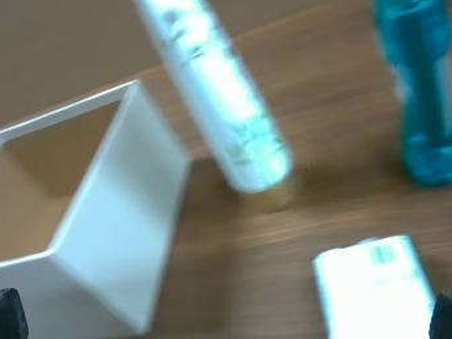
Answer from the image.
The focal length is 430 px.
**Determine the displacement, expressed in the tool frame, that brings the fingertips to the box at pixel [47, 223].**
Move the gripper 0.212 metres to the left, 0.188 metres down and 0.317 metres forward.

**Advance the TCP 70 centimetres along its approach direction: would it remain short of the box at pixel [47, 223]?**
No

